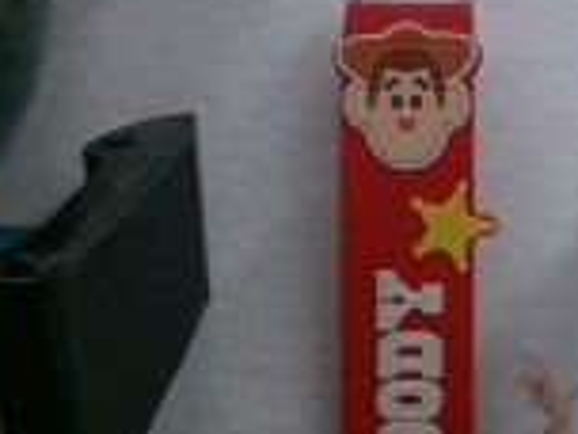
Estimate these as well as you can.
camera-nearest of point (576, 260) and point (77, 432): point (77, 432)
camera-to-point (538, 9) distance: 111 millimetres
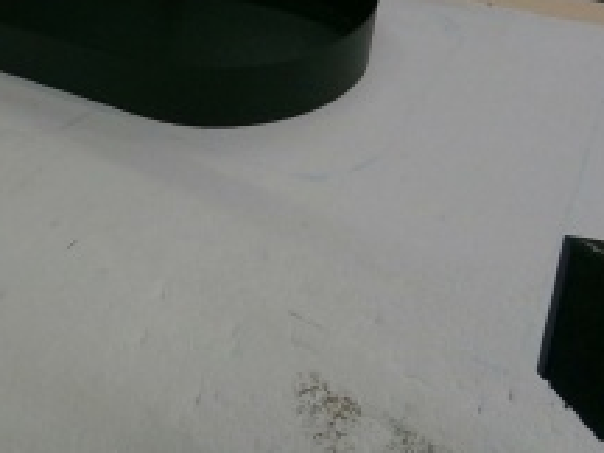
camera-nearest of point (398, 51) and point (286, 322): point (286, 322)
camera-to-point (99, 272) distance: 202 millimetres
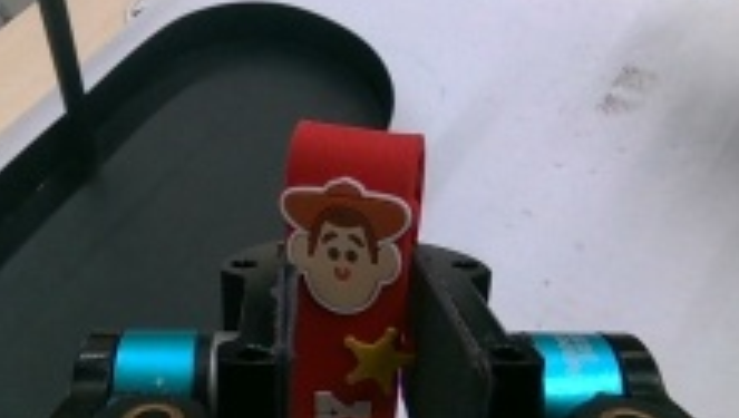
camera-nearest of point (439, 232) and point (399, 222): point (399, 222)
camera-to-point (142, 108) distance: 430 millimetres
